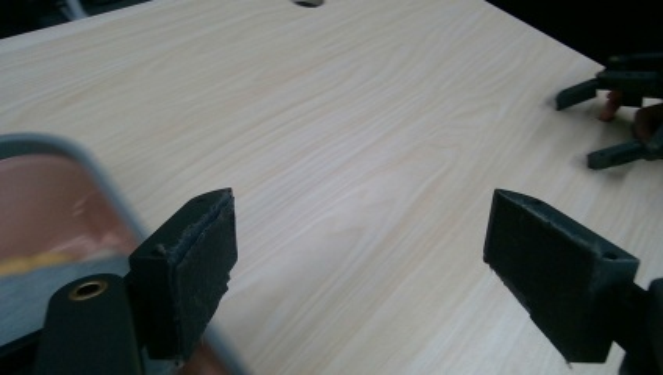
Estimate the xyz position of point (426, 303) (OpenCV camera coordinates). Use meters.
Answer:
(0.066, 0.081, 0.237)

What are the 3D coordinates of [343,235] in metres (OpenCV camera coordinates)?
(0.009, 0.036, 0.257)

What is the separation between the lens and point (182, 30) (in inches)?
14.34

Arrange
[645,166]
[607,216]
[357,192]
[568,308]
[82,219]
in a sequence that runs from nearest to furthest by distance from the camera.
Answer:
[568,308], [82,219], [357,192], [607,216], [645,166]

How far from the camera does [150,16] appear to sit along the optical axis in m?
0.369

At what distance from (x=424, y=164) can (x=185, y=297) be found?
27.3 cm

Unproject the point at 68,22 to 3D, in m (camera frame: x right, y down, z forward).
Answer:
(-0.273, -0.171, 0.349)

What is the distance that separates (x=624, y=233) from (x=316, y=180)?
0.281 meters

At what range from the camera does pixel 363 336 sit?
21.8 cm

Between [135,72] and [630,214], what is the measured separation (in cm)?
48.6

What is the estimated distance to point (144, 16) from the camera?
368 mm

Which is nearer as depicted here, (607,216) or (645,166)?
(607,216)

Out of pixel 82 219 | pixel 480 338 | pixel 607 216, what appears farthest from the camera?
pixel 607 216

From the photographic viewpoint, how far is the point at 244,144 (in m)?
0.291

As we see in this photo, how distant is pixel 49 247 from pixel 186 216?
18.5 cm

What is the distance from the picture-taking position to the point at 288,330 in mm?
213

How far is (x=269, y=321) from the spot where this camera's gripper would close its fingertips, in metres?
0.136

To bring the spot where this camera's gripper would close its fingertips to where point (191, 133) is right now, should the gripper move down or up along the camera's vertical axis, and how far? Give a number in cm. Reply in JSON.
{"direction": "up", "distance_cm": 5.4}

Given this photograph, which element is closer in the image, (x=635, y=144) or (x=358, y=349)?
(x=358, y=349)

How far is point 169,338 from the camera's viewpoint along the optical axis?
0.066 metres

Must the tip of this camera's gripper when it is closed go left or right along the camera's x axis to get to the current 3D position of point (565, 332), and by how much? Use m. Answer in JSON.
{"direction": "right", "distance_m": 0.039}

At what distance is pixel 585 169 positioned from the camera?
343 millimetres

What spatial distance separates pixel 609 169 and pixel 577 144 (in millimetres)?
38

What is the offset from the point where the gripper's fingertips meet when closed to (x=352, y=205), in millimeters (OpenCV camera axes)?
(7, 7, 160)

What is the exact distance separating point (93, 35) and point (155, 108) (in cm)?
12.6

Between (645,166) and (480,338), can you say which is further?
(645,166)

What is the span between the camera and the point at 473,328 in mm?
232
